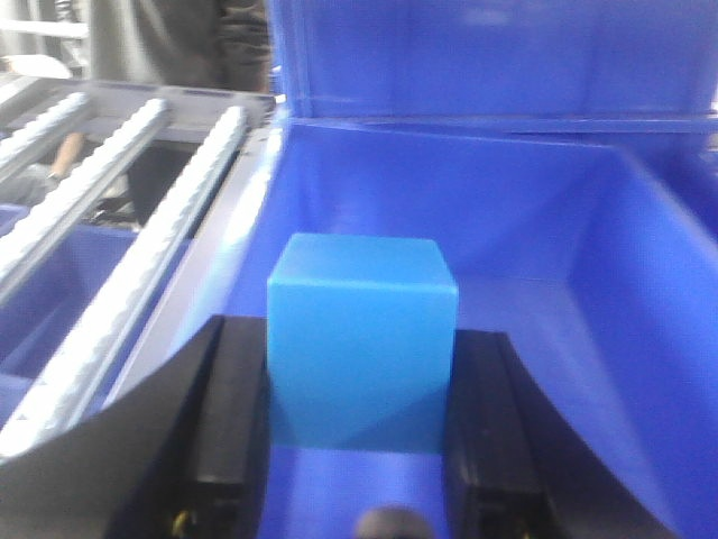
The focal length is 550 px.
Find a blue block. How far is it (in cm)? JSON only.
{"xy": [362, 311], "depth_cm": 9.9}
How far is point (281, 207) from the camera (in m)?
0.495
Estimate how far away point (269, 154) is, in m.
0.497
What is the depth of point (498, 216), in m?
0.596
